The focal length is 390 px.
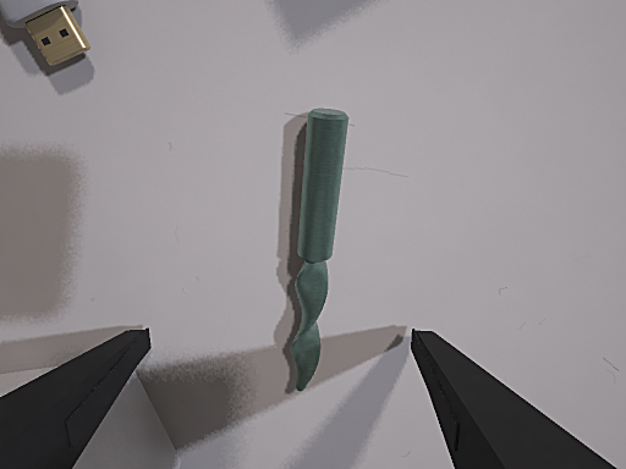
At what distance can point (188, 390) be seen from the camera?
11.2cm

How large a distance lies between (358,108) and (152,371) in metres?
0.088

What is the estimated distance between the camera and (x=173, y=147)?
8.1 centimetres

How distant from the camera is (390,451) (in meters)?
0.123

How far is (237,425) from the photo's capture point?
11.8cm

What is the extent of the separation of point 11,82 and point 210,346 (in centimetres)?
7.2

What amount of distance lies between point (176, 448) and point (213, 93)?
10.8cm

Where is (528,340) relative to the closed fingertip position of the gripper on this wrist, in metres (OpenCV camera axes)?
(0.065, 0.002, 0.006)

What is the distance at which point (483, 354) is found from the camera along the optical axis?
0.105m

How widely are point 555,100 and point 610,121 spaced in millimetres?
13

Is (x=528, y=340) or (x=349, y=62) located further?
(x=528, y=340)

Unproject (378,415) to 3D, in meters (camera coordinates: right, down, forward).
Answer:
(0.019, 0.053, 0.116)

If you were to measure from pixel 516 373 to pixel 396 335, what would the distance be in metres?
0.037

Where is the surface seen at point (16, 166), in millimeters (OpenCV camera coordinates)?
(-62, -14, 83)

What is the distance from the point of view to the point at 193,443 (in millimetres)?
122

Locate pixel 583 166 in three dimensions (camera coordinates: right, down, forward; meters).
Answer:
(0.056, -0.014, 0.082)

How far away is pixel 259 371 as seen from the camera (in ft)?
0.356

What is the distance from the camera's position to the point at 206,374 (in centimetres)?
10.9

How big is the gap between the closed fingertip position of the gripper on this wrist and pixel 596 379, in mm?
88

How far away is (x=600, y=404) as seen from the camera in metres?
0.114

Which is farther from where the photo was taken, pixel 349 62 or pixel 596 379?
pixel 596 379

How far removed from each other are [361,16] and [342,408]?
0.328ft
